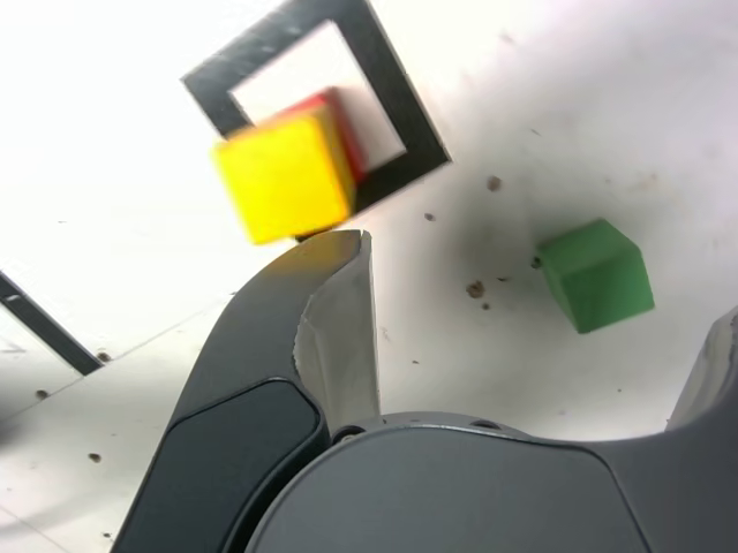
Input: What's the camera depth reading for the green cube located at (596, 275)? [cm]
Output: 22.0
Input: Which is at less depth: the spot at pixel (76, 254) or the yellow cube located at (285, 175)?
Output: yellow cube located at (285, 175)
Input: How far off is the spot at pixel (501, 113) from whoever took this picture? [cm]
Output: 22.7
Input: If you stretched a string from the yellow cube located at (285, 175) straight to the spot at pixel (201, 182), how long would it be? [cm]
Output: 10.7
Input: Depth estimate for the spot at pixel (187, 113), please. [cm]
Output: 23.0
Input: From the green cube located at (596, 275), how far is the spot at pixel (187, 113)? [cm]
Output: 22.2
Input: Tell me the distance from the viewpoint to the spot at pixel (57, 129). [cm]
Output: 23.5
